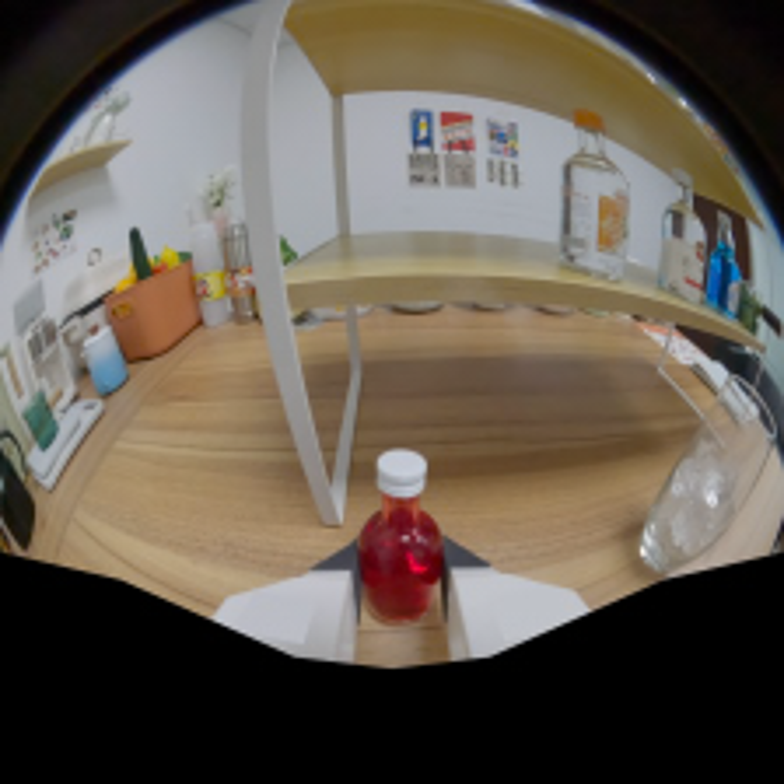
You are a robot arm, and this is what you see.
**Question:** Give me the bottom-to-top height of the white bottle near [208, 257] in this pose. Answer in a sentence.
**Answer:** As it sits, the white bottle near [208, 257] is 20.5 centimeters tall.

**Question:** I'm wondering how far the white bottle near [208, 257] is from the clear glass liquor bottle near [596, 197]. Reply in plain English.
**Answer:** Straight-line distance, the clear glass liquor bottle near [596, 197] to the white bottle near [208, 257]: 59.9 centimeters.

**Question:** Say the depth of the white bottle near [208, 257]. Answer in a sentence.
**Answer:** Measured from the camera, the white bottle near [208, 257] is 45.9 centimeters away.

